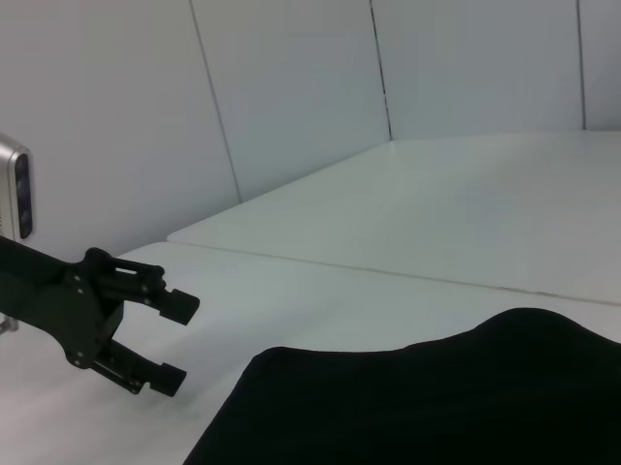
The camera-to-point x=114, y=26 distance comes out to 0.854 m.
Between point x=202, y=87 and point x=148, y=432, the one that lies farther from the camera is point x=202, y=87.
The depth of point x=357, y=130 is 1.192 m.
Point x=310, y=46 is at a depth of 1.085 m.
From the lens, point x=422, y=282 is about 0.545 m away.
